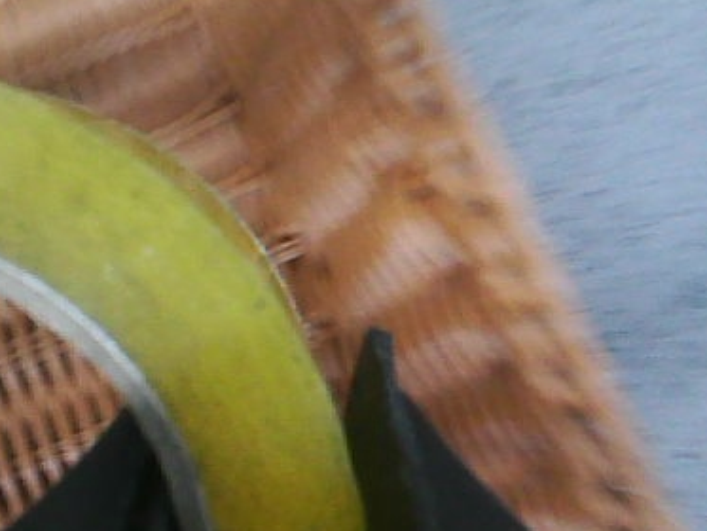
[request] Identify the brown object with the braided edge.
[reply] It is a woven wicker basket or tray.
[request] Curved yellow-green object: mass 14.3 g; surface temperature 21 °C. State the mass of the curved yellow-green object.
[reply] 14.3 g
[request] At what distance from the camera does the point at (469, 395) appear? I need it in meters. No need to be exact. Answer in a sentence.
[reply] Along the camera's viewing axis, the point at (469, 395) is 0.19 metres out.
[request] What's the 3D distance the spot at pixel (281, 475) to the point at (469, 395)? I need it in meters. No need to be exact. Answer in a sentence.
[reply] The spot at pixel (281, 475) and the point at (469, 395) are 0.10 metres apart.
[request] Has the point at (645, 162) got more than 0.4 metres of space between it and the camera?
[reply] No
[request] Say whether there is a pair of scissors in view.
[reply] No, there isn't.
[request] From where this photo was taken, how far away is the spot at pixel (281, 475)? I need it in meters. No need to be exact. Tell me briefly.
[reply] The spot at pixel (281, 475) sits 0.09 metres from the camera.
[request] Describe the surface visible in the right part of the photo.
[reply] It is a plain, bluish-grey surface with faint streaks.
